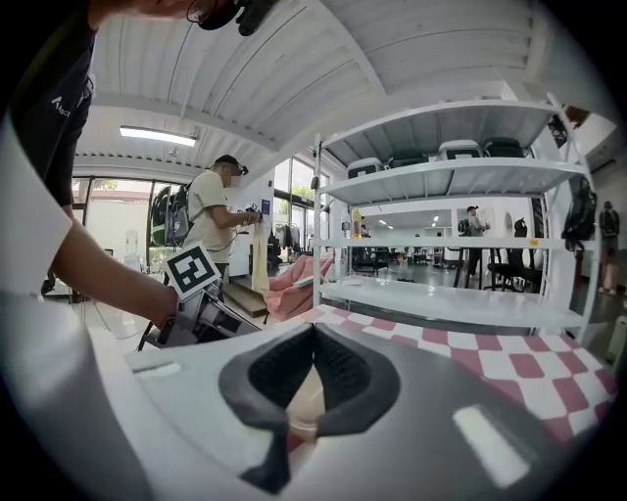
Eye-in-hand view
What depth would a depth sensor at the camera report for the point at <384, 323>, in cm?
Answer: 37.7 centimetres
How far does the point at <282, 241> lie from the point of view of this shot, in cm?
Answer: 500.8 centimetres
Which is further into the scene, the point at <250, 331> or the point at <282, 317>?
Answer: the point at <282, 317>
